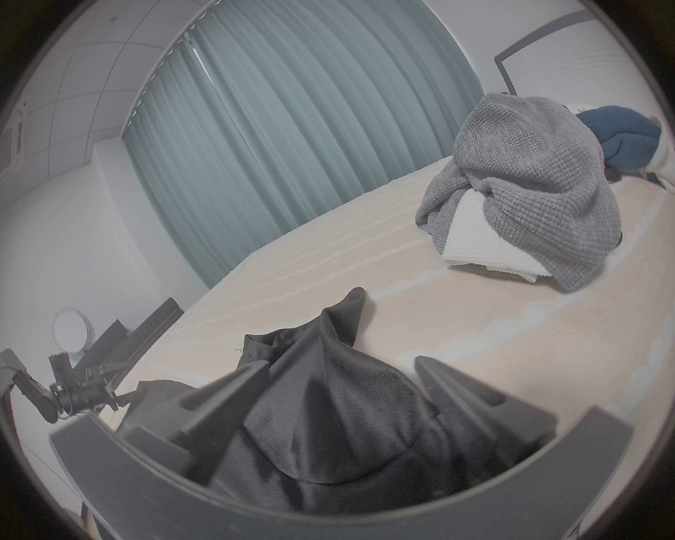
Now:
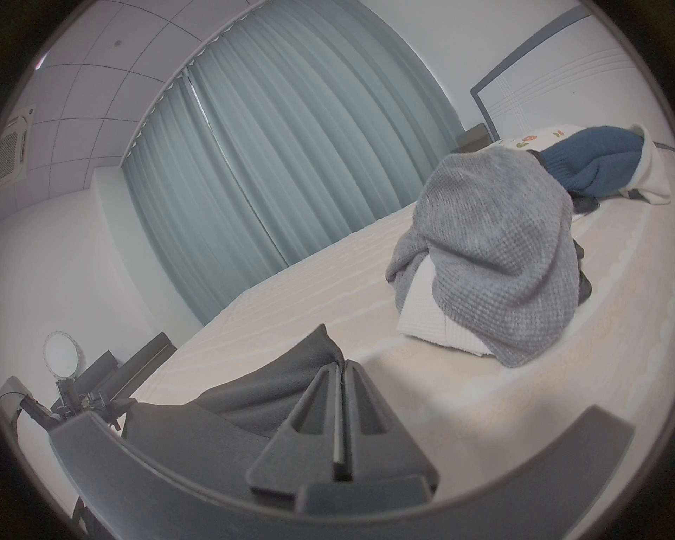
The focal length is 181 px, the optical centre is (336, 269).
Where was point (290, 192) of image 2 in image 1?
[301, 151]
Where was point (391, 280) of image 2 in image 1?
[423, 222]
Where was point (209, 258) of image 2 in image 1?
[216, 222]
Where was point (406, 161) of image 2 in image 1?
[424, 123]
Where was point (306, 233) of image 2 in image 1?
[316, 195]
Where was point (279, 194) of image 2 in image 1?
[289, 154]
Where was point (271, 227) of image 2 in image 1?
[280, 188]
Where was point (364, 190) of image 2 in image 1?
[378, 150]
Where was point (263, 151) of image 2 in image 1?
[272, 109]
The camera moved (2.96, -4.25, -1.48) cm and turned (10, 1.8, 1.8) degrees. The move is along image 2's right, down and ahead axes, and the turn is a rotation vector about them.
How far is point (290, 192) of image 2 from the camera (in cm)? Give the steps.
Same point in image 1: (301, 151)
Lens distortion: too large to triangulate
Depth by eye ≈ 123.8 cm
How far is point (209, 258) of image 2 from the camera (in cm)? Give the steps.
Same point in image 1: (216, 222)
Lens distortion: too large to triangulate
Depth by eye ≈ 155.4 cm
